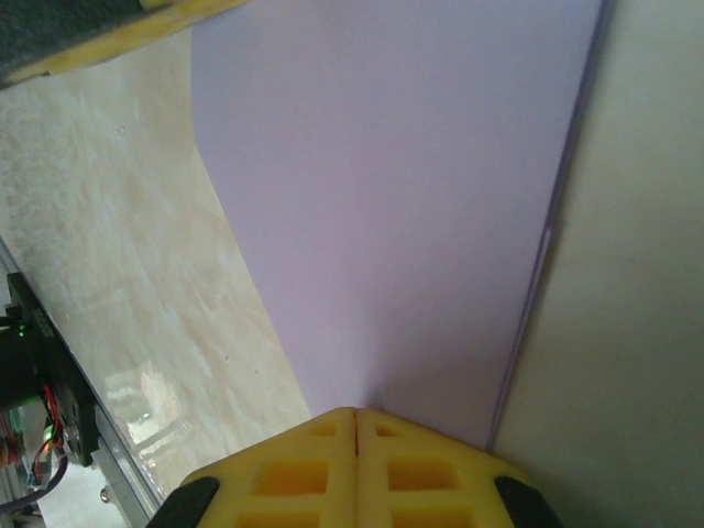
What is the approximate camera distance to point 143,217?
6.33 inches

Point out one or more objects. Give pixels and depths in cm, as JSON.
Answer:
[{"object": "sheet", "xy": [396, 220], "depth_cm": 7.8}]

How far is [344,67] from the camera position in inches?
3.12

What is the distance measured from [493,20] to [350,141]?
32mm

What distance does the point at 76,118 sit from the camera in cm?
19.3

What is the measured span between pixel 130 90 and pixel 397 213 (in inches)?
4.74

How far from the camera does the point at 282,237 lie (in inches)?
4.06

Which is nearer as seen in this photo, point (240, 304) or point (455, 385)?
point (455, 385)

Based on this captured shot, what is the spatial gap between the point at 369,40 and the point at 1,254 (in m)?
0.489

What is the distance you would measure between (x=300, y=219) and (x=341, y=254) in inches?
0.56

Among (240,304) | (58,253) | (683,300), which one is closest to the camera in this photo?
(683,300)

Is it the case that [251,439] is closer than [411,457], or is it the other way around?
[411,457]

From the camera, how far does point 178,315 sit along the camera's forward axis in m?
0.155

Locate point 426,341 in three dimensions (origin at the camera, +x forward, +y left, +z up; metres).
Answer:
(0.079, -0.013, -0.013)

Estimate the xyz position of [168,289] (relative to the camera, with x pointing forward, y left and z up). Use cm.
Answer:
(15.7, 6.7, -0.8)

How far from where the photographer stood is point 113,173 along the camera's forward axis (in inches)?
6.84

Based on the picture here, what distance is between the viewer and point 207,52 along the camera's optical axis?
4.33 inches

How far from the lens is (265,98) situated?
0.097 meters
